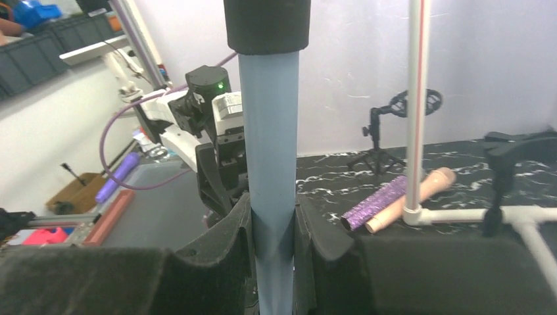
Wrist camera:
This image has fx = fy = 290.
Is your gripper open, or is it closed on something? It looks closed around a light blue cylindrical object with a black end.
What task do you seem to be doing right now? Holding or moving a light blue cylinder
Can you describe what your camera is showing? A light blue cylinder with a black end stands upright between my dark gripper fingers, with a white and black robot arm, a small black tripod stand, rolled-up items on a dark speckled floor and white poles behind it.
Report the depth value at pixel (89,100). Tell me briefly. 258 cm, roughly.
